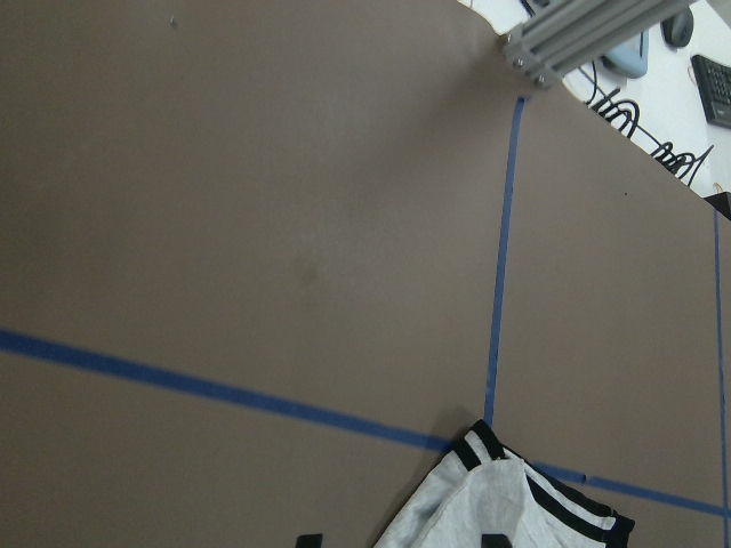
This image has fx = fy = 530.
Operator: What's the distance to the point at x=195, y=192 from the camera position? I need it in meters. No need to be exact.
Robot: 0.32 meters
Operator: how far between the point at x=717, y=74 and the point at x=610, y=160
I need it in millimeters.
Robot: 757 millimeters
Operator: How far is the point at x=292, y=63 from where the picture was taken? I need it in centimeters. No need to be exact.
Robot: 38 centimeters
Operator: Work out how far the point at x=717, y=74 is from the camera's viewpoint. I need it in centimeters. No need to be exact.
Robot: 112 centimeters
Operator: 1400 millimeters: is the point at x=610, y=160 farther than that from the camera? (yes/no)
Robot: No
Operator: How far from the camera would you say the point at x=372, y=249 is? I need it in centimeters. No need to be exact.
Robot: 39 centimeters
